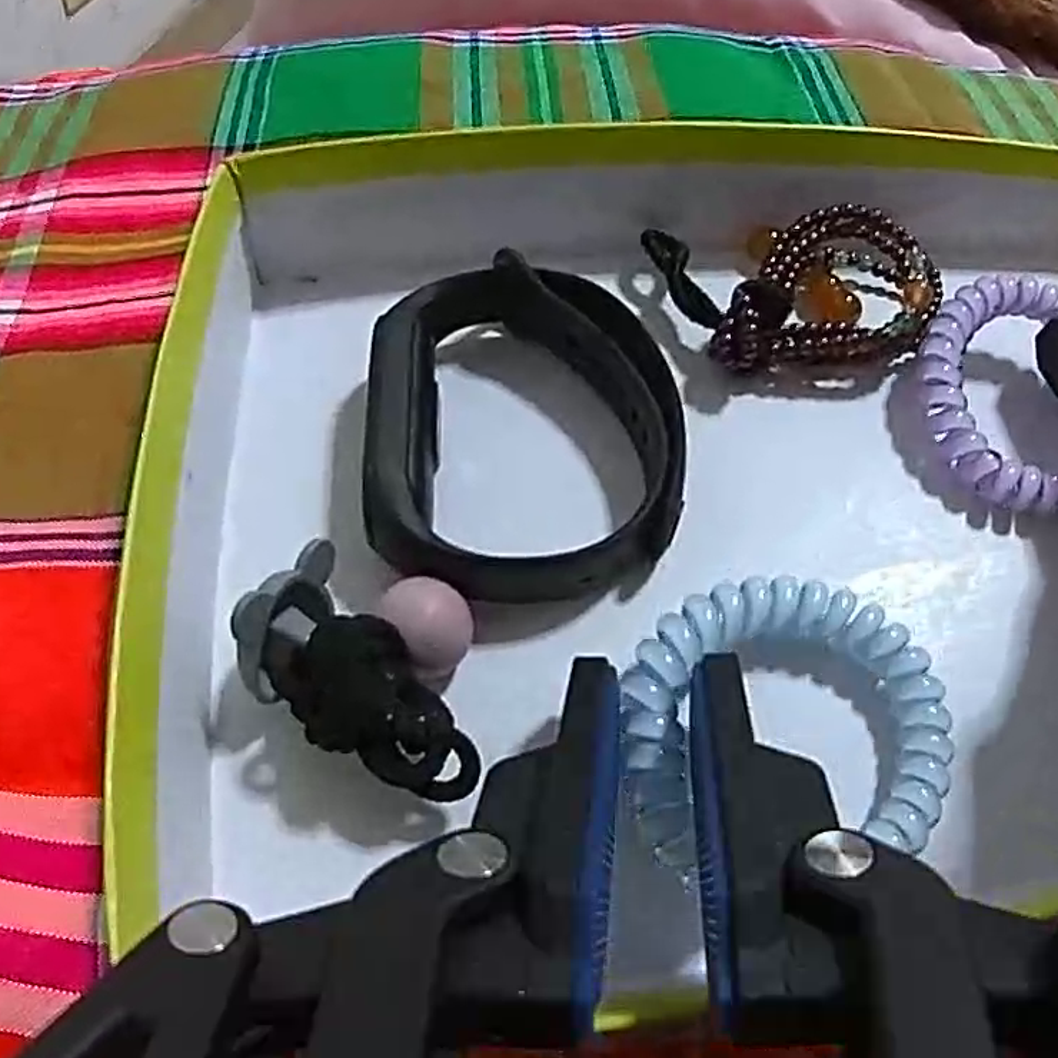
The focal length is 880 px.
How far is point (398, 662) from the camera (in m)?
0.116
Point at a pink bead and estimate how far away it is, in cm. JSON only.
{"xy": [428, 611], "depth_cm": 12.4}
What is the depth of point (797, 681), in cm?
13.9
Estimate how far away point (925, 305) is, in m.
0.178
